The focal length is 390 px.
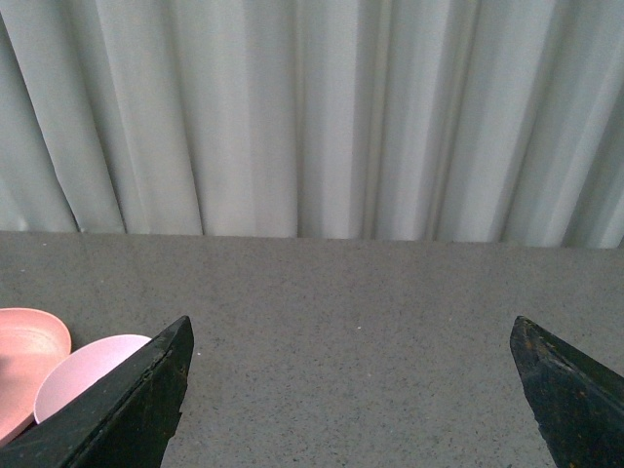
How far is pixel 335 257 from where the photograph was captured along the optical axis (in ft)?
2.16

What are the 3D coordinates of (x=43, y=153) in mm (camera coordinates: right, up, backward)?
(-441, 140, -631)

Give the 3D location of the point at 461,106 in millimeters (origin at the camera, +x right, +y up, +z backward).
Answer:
(244, 216, -632)

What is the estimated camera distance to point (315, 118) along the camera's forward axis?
0.62 metres

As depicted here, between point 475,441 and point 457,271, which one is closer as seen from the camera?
point 475,441

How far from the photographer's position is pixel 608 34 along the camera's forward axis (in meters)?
0.54

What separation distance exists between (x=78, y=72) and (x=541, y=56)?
680 mm

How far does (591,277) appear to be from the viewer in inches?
24.28

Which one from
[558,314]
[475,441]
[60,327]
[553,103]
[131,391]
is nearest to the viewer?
[131,391]

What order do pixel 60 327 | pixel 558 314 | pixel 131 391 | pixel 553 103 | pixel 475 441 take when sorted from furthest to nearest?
pixel 553 103 → pixel 558 314 → pixel 60 327 → pixel 475 441 → pixel 131 391

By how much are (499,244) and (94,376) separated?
661 millimetres

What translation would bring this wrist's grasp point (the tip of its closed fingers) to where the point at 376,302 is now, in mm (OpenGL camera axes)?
(84, -69, -455)

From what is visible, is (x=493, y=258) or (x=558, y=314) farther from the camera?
(x=493, y=258)

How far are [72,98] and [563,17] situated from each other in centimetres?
72.2

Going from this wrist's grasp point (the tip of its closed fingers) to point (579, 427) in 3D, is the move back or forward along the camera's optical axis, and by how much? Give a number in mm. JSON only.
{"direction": "back", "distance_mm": 23}

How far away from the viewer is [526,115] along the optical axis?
603mm

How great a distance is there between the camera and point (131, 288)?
579 mm

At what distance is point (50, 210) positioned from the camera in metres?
0.69

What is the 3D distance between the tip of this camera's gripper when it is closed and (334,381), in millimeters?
363

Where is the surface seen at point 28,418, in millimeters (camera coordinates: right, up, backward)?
(-274, -174, -372)

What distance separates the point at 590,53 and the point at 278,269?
0.56 meters

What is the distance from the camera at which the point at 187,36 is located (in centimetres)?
55.4

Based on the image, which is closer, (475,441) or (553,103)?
(475,441)

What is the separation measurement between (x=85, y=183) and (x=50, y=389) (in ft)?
1.26

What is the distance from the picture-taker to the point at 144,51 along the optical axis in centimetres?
54.2

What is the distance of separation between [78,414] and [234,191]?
630 millimetres

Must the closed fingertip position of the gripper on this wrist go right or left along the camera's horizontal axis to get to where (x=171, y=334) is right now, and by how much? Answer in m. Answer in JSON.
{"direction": "left", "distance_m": 0.040}
